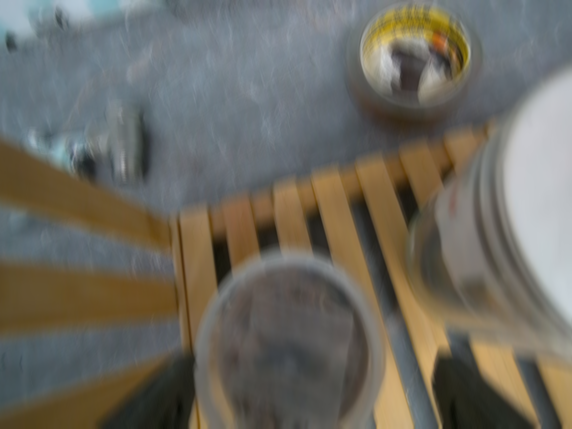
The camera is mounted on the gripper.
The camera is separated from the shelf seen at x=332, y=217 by 17.6 centimetres.
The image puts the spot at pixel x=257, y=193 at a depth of 20.9 centimetres.
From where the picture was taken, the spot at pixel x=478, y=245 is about 7.6 centimetres away.
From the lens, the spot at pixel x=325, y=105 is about 21.9 centimetres away.
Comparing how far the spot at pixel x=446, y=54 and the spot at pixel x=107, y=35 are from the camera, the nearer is the spot at pixel x=446, y=54.
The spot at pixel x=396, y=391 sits 14.3 centimetres from the camera.
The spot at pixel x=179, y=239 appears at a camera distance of 18.8 centimetres.
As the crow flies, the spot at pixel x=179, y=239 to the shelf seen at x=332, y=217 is 10.3 centimetres.
